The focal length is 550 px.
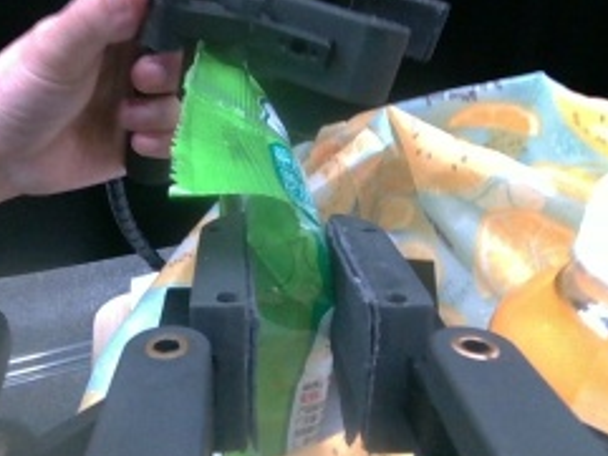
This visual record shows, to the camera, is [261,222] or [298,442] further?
[298,442]

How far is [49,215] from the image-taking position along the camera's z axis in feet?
4.051

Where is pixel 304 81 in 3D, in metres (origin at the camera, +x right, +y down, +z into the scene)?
(0.000, -0.045, 0.169)

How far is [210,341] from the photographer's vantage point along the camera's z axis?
0.078 meters

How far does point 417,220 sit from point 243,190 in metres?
0.173

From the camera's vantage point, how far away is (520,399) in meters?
0.065

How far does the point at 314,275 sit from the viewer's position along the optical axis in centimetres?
10.0

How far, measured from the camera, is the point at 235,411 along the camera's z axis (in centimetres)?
8.2

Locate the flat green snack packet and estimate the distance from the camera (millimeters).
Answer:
(261, 228), 101 millimeters

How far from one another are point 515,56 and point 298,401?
4.750ft

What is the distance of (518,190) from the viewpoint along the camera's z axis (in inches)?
9.34

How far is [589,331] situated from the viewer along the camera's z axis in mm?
133

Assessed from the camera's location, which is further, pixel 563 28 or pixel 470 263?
pixel 563 28

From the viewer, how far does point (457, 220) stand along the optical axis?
0.813 ft

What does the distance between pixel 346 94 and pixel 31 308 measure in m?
1.483

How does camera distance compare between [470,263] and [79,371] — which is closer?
[470,263]

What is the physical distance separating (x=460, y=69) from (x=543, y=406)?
1.411 metres

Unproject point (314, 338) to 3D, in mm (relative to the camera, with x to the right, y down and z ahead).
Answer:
(2, 21, 106)
